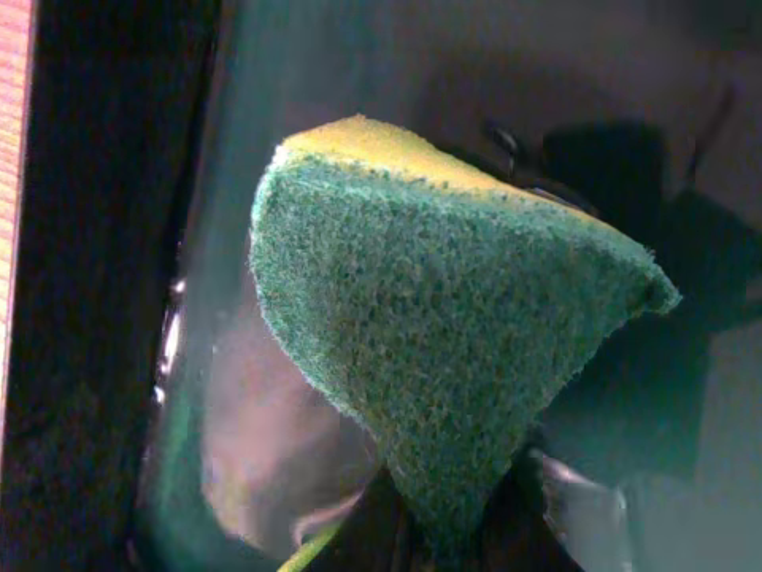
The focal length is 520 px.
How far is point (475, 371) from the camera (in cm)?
7.1
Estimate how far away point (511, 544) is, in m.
0.059
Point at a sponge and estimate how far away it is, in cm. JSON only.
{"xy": [450, 288], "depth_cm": 6.9}
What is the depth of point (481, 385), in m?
0.072
